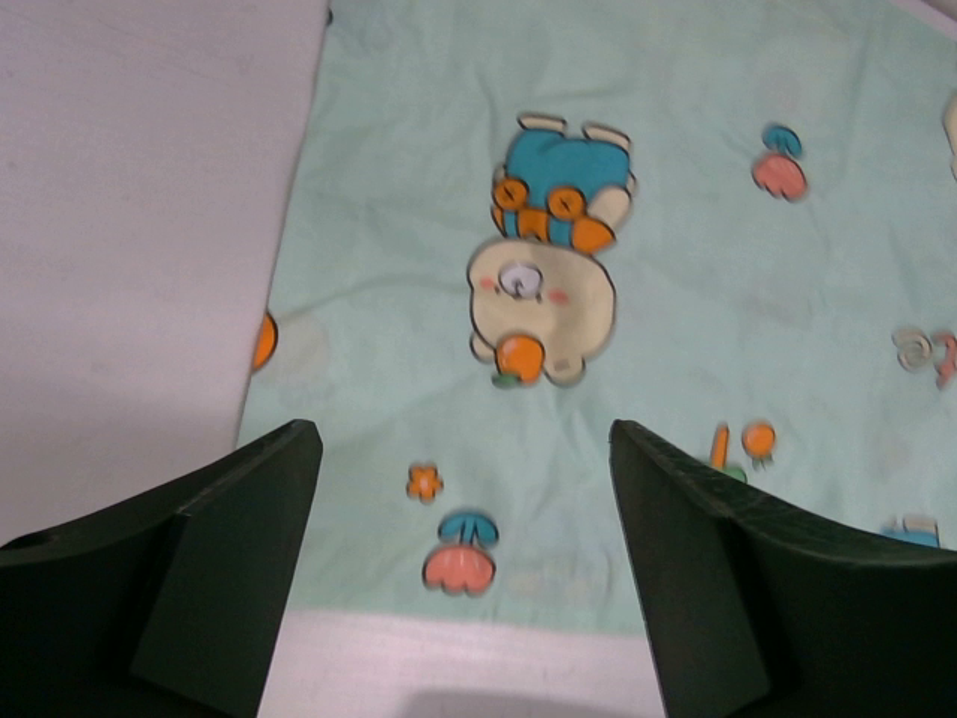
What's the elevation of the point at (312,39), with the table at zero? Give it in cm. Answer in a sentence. It's 0.0 centimetres up.
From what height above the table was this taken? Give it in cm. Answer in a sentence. The camera is at 25.0 centimetres.
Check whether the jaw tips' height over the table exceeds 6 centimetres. Yes.
